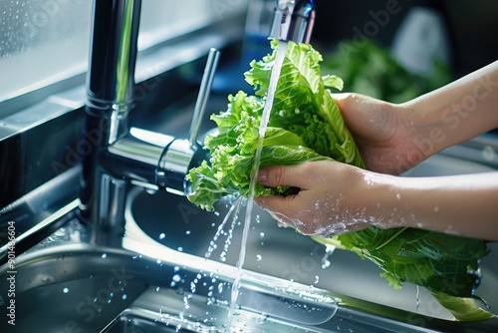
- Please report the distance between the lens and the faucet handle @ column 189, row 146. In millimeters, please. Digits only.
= 1012
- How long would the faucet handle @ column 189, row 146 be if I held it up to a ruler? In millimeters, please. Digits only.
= 155
